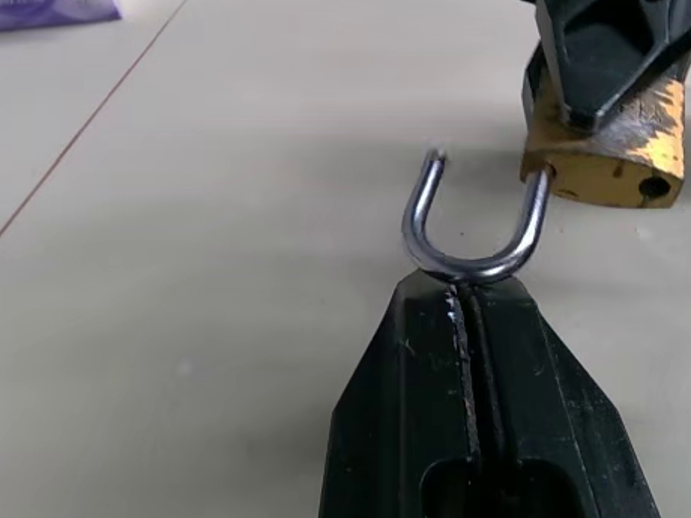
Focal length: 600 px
Which one is farther, camera-wise: the point at (688,343) or the point at (600,403)?
[A] the point at (688,343) [B] the point at (600,403)
[A] the point at (688,343)
how much further back is the point at (75,171) compared to the point at (661,349)
[A] 7 centimetres [B] 54 centimetres [C] 13 centimetres [D] 27 centimetres
[A] 7 centimetres
Find the distance between the point at (606,156) and the camera.
[A] 6 centimetres [B] 9 centimetres
[B] 9 centimetres
What's the camera depth reading for the point at (675,18)?
[A] 5 centimetres [B] 36 centimetres [C] 18 centimetres [D] 9 centimetres
[D] 9 centimetres
